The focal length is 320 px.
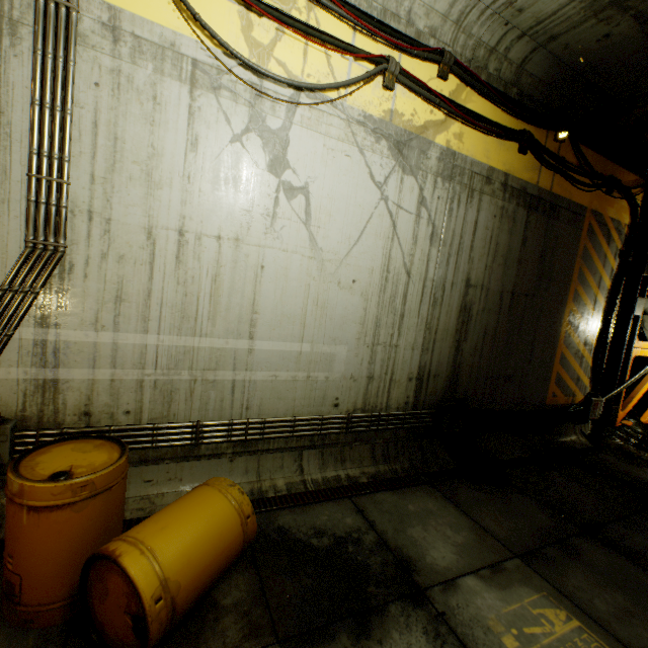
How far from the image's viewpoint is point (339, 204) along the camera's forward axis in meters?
4.58

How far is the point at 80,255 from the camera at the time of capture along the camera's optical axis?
11.3ft

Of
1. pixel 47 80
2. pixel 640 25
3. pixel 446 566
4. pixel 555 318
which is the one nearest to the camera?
pixel 47 80

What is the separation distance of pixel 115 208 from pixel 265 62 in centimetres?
248

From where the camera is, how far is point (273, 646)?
2.58 m

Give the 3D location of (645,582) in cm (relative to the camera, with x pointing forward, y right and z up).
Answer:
(377, 374, -301)

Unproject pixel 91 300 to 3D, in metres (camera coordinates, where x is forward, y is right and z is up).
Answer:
(3.53, -2.53, 0.26)

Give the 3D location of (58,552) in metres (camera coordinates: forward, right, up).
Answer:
(2.43, -2.00, -1.71)

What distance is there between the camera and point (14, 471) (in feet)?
7.95

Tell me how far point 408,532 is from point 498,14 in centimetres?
732

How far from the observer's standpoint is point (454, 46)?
195 inches

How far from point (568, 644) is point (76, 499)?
173 inches

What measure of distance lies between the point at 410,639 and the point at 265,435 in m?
2.66

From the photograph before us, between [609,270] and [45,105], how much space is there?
10.5 metres

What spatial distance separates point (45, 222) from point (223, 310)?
1.95 metres

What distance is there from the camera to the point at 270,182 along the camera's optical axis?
414cm

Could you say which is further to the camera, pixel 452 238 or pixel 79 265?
pixel 452 238

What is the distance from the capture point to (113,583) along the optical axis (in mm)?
2336

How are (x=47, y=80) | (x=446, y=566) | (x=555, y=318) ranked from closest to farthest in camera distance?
(x=47, y=80) < (x=446, y=566) < (x=555, y=318)

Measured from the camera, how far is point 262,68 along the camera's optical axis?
3775 mm

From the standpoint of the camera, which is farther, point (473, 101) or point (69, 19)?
point (473, 101)

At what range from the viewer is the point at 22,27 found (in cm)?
300
